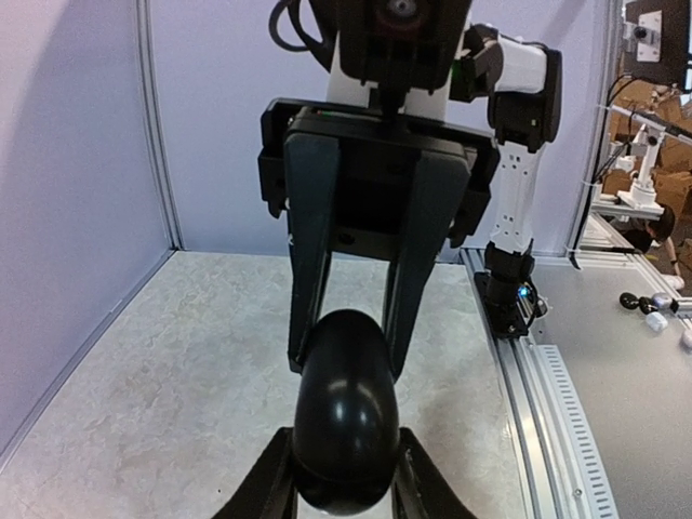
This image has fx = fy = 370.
From the hand camera's perspective, the glossy black oval charging case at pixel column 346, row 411 is offset from the gripper centerline by 25 mm up.
The glossy black oval charging case sits 74 mm from the camera.
